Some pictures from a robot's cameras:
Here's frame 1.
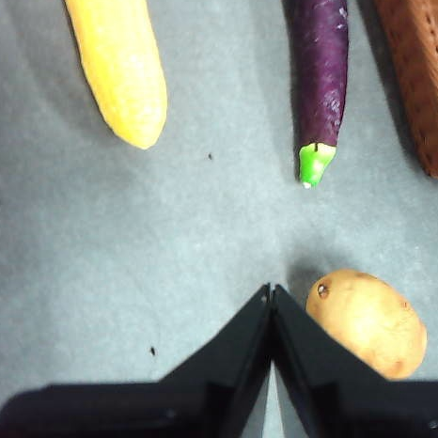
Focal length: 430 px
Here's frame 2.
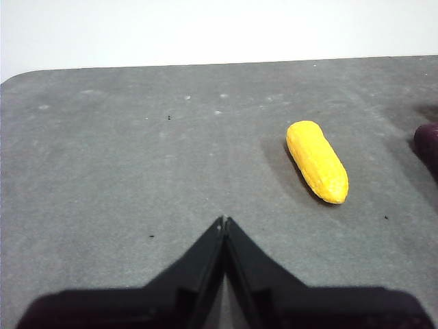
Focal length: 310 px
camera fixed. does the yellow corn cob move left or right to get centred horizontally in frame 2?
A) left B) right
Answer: A) left
